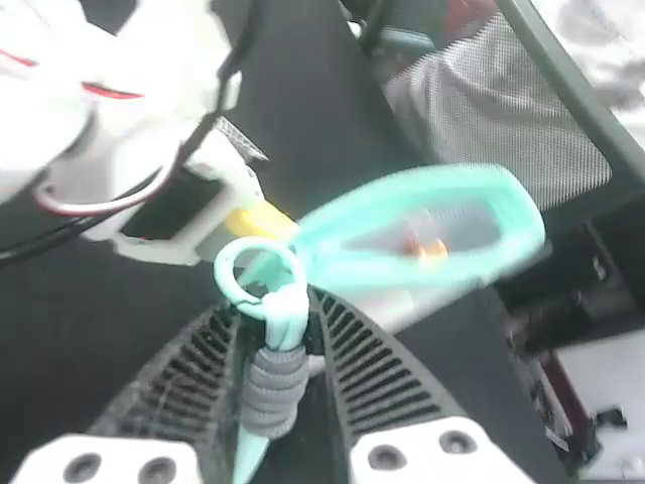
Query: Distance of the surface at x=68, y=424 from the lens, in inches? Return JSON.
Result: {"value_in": 9.7}
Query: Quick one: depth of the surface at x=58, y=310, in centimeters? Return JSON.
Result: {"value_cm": 26.5}
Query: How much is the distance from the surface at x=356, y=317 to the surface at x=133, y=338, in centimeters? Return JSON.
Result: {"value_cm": 21.5}
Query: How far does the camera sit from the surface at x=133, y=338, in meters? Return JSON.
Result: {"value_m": 0.282}
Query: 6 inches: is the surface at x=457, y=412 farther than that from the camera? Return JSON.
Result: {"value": false}
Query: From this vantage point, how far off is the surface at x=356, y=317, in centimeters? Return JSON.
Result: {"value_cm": 11.5}
